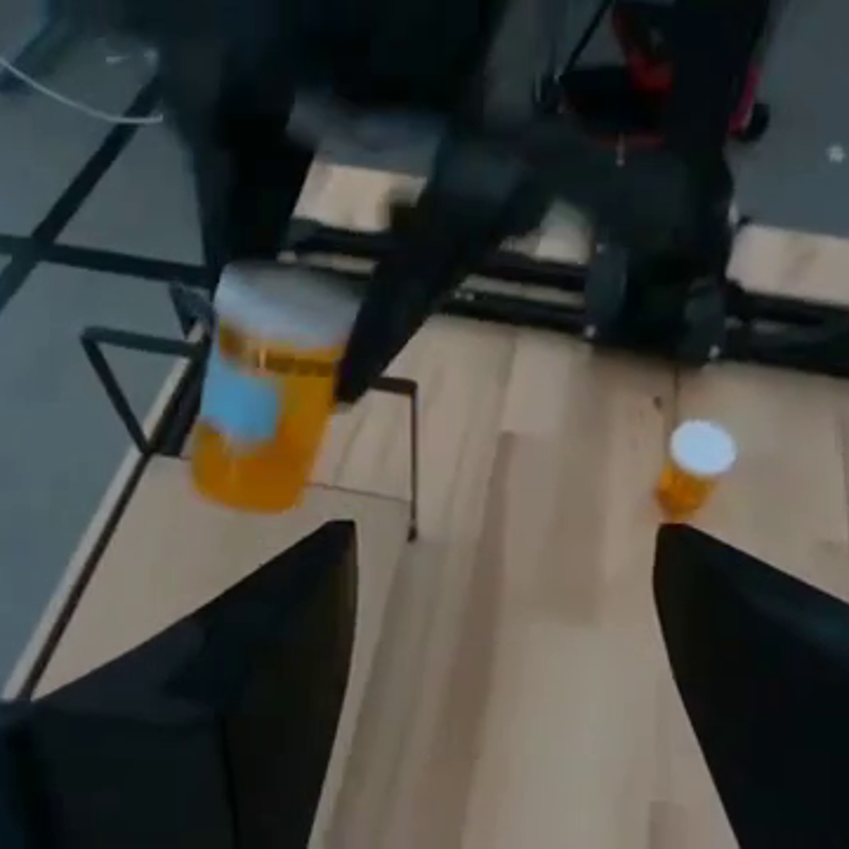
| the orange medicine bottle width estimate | 39mm. |
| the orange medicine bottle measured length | 75mm. |
